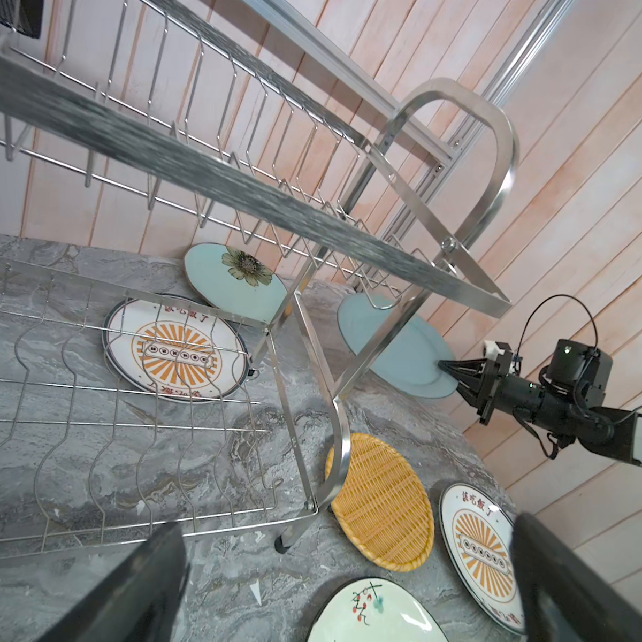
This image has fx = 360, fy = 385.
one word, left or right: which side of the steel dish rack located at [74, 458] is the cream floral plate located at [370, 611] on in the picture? Right
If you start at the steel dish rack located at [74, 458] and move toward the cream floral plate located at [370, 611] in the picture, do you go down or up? Down
